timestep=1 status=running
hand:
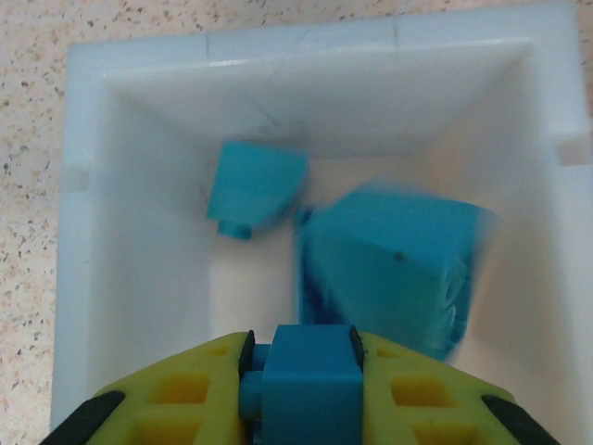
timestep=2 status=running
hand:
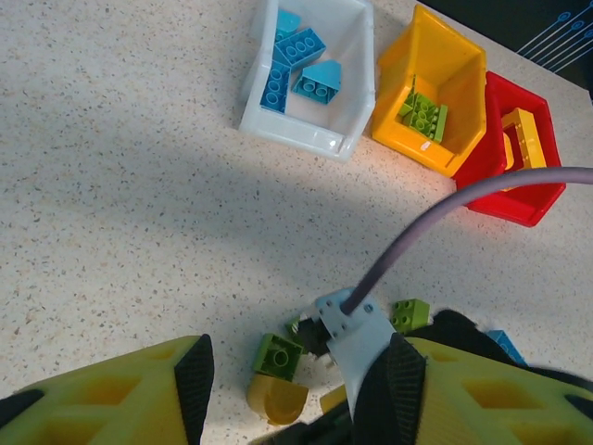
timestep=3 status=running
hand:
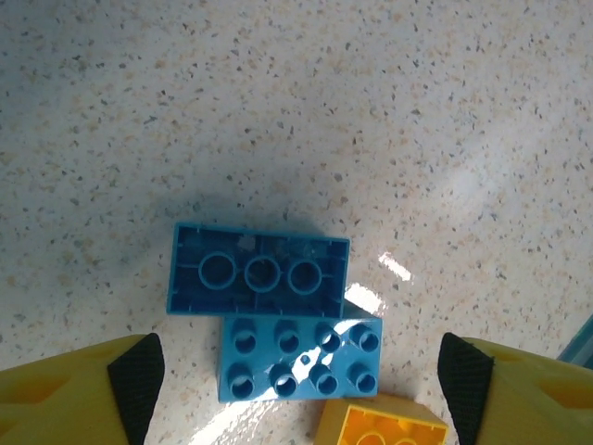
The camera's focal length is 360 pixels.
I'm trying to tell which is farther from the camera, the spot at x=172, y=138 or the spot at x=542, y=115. the spot at x=542, y=115
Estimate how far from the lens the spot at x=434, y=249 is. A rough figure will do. 17 cm
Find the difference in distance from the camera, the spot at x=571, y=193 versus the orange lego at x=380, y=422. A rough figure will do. 5 cm
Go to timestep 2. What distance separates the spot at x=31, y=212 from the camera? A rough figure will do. 28 cm
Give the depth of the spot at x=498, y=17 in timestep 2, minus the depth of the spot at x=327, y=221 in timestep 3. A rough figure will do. 46 cm
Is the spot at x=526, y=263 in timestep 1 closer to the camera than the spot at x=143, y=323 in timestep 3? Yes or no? yes
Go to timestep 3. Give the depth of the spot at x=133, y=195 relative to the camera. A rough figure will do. 14 cm
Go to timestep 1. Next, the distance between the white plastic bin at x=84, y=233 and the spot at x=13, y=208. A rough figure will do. 12 cm
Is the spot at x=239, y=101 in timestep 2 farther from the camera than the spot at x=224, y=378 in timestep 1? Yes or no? yes
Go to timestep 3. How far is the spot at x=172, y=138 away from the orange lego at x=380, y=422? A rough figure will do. 14 cm
